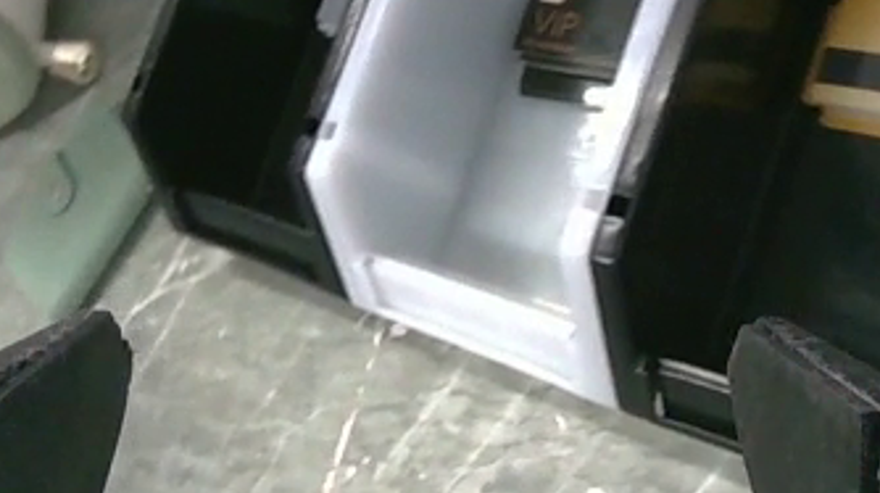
Query: Sorting the image centre and the black card at 586,3 by x ascending, which comes first, the object or the centre?
A. the centre B. the object
Result: A
Query: Is the gripper's horizontal pixel coordinate larger or smaller than the black card at 586,3's, when x is measured from the right edge of the camera image?
A. smaller B. larger
Result: B
